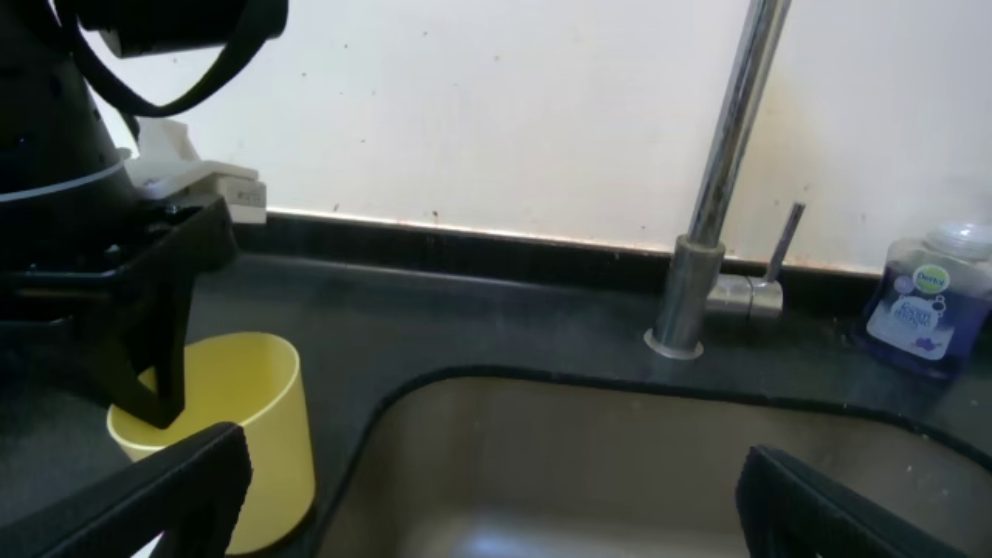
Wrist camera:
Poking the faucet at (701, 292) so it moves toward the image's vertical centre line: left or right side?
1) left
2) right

2) right

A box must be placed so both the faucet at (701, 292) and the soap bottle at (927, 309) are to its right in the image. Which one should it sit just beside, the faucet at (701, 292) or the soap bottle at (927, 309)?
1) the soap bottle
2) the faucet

2) the faucet

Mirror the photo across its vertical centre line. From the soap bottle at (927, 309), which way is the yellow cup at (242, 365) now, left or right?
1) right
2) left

1) right

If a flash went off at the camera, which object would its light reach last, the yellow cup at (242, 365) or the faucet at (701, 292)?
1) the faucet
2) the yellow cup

1) the faucet

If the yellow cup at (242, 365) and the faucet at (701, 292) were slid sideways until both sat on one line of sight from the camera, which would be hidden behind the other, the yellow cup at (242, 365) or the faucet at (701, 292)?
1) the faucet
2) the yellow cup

1) the faucet

